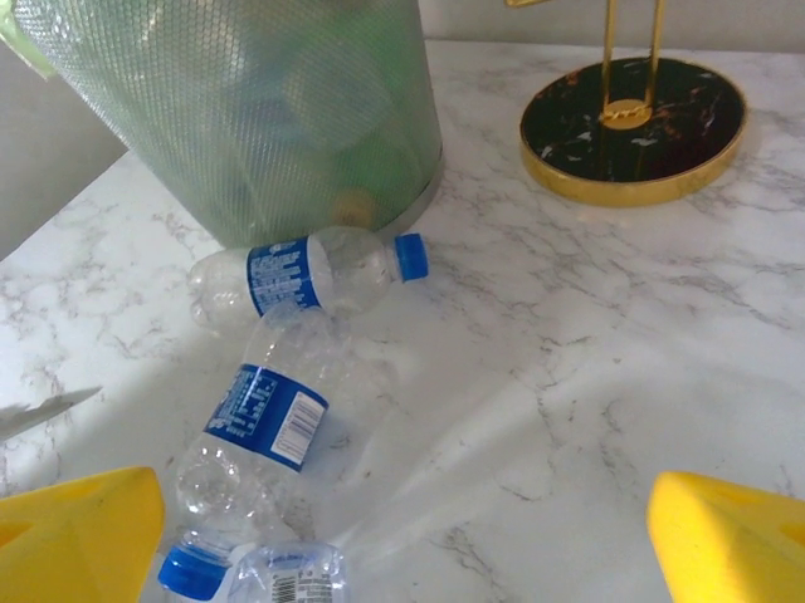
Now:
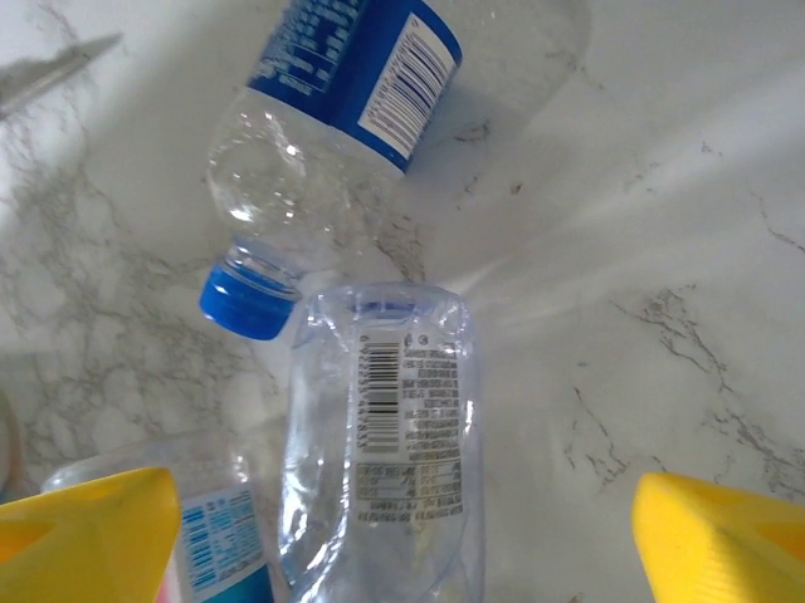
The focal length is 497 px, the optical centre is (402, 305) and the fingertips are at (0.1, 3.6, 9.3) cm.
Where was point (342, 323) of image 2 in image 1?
[262, 571]
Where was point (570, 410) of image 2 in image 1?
out of view
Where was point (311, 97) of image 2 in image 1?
[244, 437]
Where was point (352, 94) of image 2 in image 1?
[267, 434]
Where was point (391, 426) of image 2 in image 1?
out of view
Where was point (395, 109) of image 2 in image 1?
[291, 439]
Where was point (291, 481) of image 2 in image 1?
out of view
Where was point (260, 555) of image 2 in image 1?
out of view
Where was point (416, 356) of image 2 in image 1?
[305, 583]
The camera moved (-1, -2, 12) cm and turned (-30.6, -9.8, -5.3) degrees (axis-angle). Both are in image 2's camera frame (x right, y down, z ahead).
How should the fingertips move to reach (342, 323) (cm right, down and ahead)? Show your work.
In image 1: (262, 571)
Lens distortion: too large to triangulate
Estimated depth ≈ 12.6 cm
Right of the camera = (x - centre x) * depth / focal length = (342 - 402) * 12.6 / 497 = -1.5 cm
Down from the camera = (y - centre y) * depth / focal length = (323 - 305) * 12.6 / 497 = 0.5 cm
From the fingertips = (right, down, depth) - fingertips = (-1.5, 0.5, 12.6) - (0.1, 3.6, 9.3) = (-1.6, -3.1, 3.3) cm
Between the fingers? no
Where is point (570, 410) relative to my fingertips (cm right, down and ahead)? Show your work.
In image 1: out of view, so can't triangulate
Estimated depth ≈ 14.8 cm
Right of the camera = (x - centre x) * depth / focal length = (570 - 402) * 14.8 / 497 = 5.0 cm
Down from the camera = (y - centre y) * depth / focal length = (410 - 305) * 14.8 / 497 = 3.1 cm
From the fingertips = (right, down, depth) - fingertips = (5.0, 3.1, 14.8) - (0.1, 3.6, 9.3) = (4.9, -0.5, 5.5) cm
Between the fingers? no
